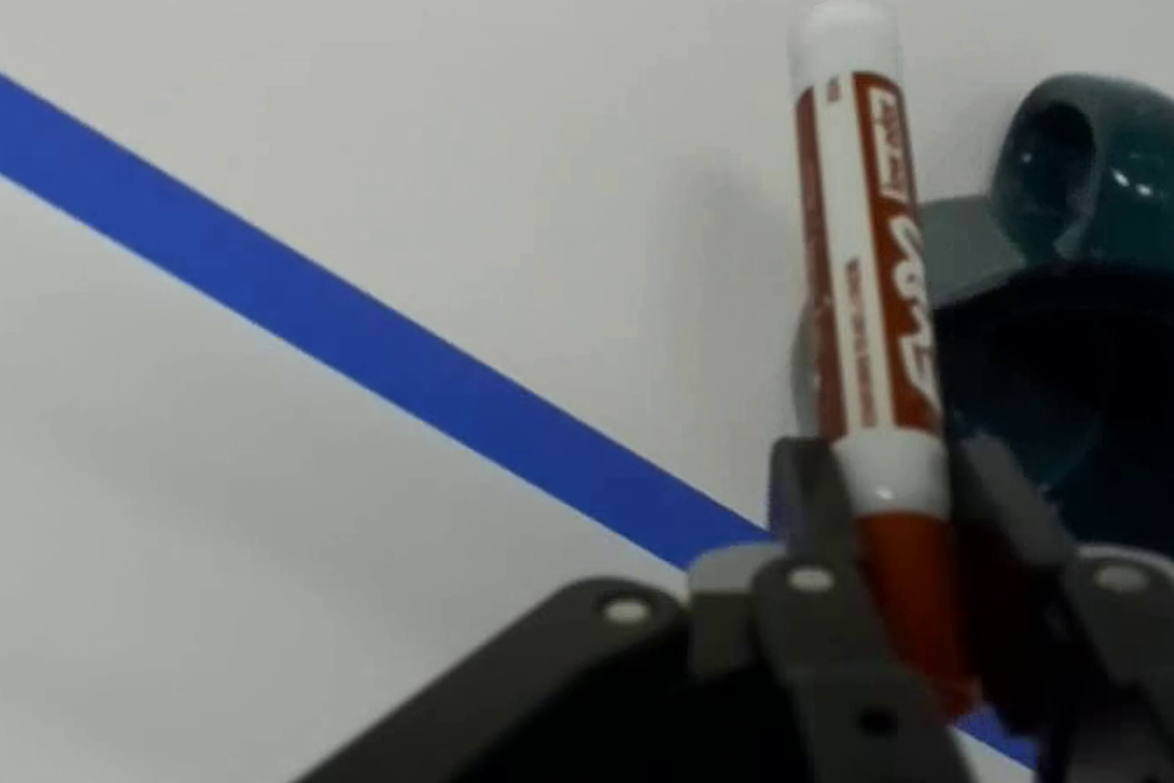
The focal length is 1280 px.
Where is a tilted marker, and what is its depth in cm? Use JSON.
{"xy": [872, 311], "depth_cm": 17.7}
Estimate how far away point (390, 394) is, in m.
0.349
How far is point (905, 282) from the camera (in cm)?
18.0
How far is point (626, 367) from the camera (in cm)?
34.8
